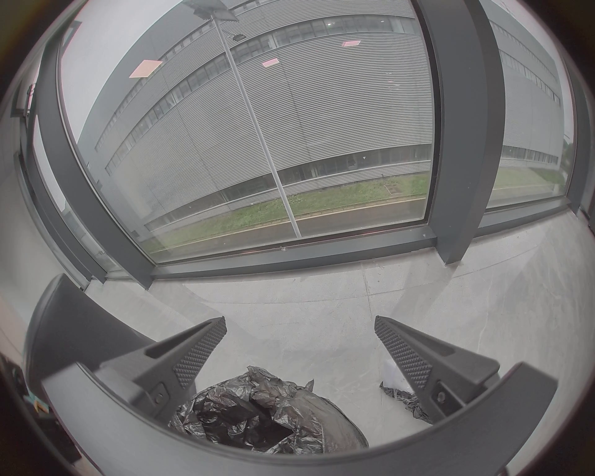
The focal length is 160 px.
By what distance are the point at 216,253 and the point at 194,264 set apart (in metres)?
0.14

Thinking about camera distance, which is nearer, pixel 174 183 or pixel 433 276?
pixel 433 276

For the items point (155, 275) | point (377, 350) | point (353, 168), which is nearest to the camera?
point (377, 350)

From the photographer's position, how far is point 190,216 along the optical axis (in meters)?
0.54

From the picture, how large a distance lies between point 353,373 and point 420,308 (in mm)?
222

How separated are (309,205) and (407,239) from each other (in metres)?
0.31

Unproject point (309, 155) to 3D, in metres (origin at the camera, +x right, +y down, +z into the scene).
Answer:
(0.031, -0.210, 0.377)

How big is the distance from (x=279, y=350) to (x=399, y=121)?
24.78 inches

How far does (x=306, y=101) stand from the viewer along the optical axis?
0.958 ft

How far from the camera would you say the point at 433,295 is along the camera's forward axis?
0.33 meters

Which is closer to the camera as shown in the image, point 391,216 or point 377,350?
point 377,350

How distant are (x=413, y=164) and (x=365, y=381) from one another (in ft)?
1.75

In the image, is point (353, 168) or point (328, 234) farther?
point (328, 234)

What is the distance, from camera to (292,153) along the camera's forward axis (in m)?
0.38

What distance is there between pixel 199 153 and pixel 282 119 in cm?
25.6

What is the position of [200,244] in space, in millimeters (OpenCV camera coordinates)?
(-416, 21, 629)

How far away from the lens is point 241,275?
57.9 cm

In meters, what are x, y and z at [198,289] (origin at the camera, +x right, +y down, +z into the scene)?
(-0.411, 0.211, 0.593)

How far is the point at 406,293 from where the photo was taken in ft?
1.18

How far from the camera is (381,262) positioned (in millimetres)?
445

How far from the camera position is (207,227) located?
565mm

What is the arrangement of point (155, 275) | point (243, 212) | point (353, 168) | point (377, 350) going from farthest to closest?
point (155, 275)
point (243, 212)
point (353, 168)
point (377, 350)

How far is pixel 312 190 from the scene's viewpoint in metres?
0.44
